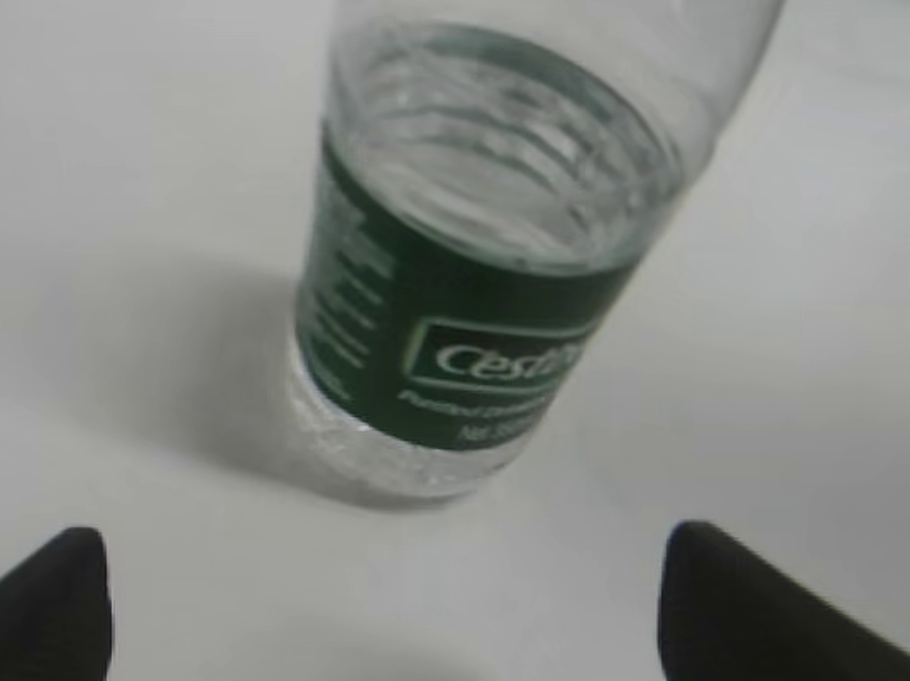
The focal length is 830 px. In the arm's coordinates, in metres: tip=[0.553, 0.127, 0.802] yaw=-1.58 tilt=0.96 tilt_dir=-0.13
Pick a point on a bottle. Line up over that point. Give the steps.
Bottle: pixel (498, 252)
Spot straight below the gripper: (345, 656)
Offset right in the image ≈ 0.010 m
Offset up in the image ≈ 0.037 m
Image right, in the arm's axes = (cos(yaw), sin(yaw)) = (cos(-1.58), sin(-1.58)) = (-0.009, -1.000)
Image up, in the arm's axes = (-sin(yaw), cos(yaw)) = (1.000, -0.009)
Move = offset right × image right + offset up × image up = 0.010 × (-0.009, -1.000) + 0.037 × (1.000, -0.009) = (0.037, -0.010) m
Goal = tip + move = (0.553, 0.127) + (0.037, -0.010) = (0.590, 0.117) m
Length of the move = √(0.037² + (-0.010)²) = 0.038 m
Lined up before moving (within 0.02 m)? 0.038 ≥ 0.02, so no
